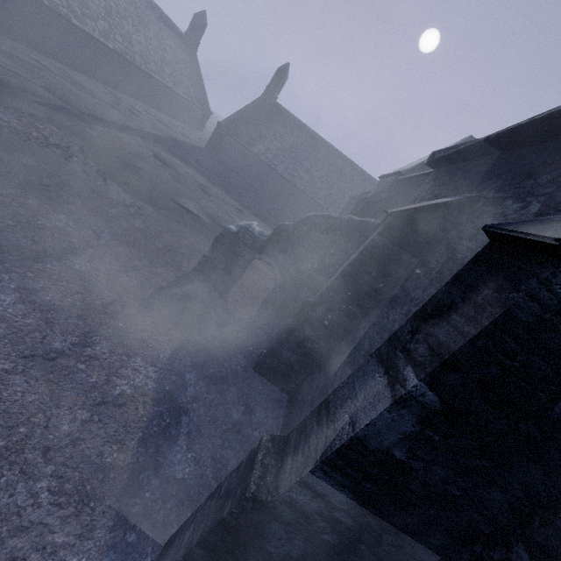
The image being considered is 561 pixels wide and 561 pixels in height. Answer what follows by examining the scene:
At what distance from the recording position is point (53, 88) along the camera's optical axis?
15.3 metres

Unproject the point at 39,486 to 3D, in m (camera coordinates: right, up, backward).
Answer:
(-2.72, -2.33, -3.17)

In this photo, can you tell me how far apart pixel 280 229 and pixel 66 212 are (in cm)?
598

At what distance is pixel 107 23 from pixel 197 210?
77.5ft

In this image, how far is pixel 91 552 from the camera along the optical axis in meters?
3.02

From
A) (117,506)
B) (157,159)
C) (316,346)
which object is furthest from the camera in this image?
(157,159)

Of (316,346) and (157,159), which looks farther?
(157,159)

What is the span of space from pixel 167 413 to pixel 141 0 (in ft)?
138

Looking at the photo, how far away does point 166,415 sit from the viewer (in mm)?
4707

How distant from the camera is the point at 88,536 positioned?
3098 mm

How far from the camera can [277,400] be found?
664cm

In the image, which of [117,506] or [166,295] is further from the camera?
[166,295]

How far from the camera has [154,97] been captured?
3175 centimetres

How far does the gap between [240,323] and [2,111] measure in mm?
11008

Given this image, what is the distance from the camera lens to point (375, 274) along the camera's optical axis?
225 inches

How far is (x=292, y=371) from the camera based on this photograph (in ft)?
22.1

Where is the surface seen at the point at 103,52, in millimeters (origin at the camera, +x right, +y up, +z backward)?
(-14965, 19347, -23766)

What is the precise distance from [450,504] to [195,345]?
552cm

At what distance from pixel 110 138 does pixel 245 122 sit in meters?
21.5

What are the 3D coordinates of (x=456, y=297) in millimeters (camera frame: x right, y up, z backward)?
(1112, -108, -1775)

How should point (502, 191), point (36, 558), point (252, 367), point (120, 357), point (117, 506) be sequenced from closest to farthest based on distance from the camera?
point (36, 558) → point (117, 506) → point (502, 191) → point (120, 357) → point (252, 367)

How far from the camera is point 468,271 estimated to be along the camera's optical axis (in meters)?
1.85

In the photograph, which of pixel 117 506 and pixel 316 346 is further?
pixel 316 346
